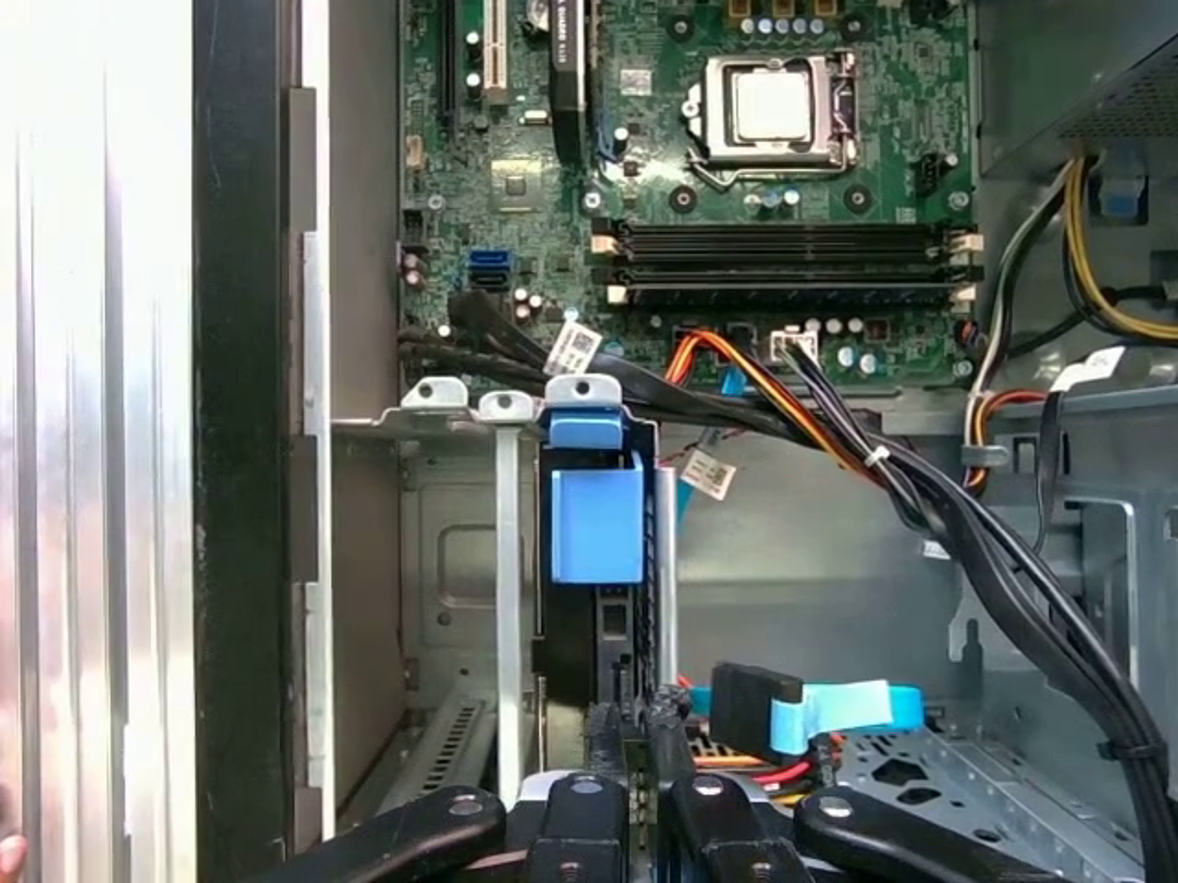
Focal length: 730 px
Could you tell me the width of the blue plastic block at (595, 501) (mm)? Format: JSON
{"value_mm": 21}
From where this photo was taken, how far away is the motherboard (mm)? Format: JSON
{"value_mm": 309}
